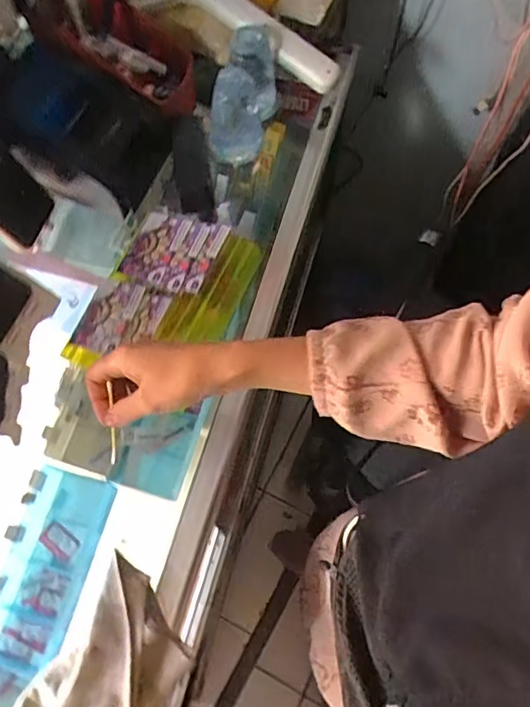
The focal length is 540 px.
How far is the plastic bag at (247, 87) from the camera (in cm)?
64.5
